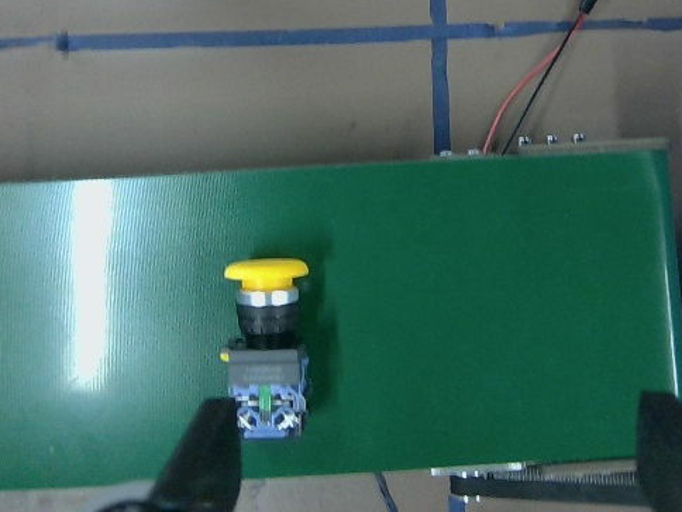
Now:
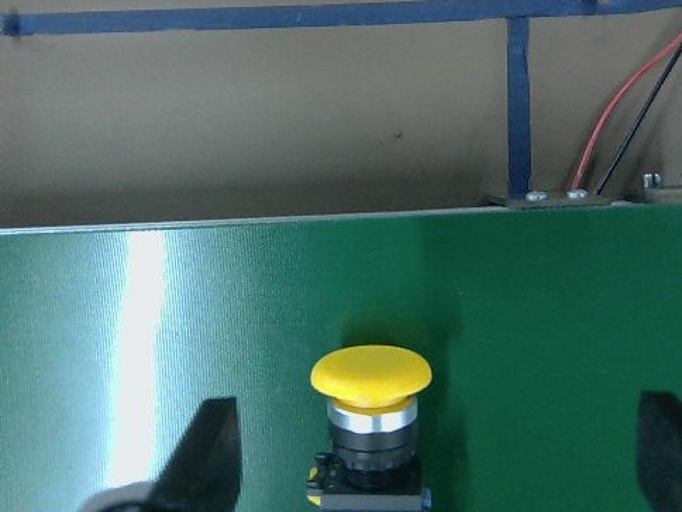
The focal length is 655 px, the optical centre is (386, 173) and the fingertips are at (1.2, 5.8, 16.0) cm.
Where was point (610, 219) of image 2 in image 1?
[474, 166]
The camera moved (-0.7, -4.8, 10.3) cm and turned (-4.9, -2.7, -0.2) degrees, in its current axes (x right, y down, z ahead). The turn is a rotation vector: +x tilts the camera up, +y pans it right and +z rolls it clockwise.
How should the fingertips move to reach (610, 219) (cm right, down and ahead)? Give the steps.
Same point in image 1: (474, 166)
Lens distortion: small
Without the rotation = (474, 166) rotated by (4.9, 2.7, 0.2) degrees = (506, 110)
Parallax in y = 110 − 219 = -109 px
Pixels from centre = 110 − 173 = -63 px
Depth = (focal length × move down − pixels from centre × move ahead) ÷ parallax = (655 × (-4.8) − (-63) × 10.3) ÷ (-109) = (-3144 − (-648.9)) ÷ (-109) = -2495.1 ÷ (-109) = 22.9 cm
Right of the camera = (x − centre x) × depth ÷ focal length = (610 − 386) × 22.9 ÷ 655 = 7.8 cm
Down from the camera = (y − centre y) × depth ÷ focal length = (219 − 173) × 22.9 ÷ 655 = 1.6 cm
From the fingertips = (right, down, depth) − fingertips = (7.8, 1.6, 22.9) − (1.2, 5.8, 16.0) = (6.6, -4.2, 6.9) cm
Would the fingertips close on that exact spot? no
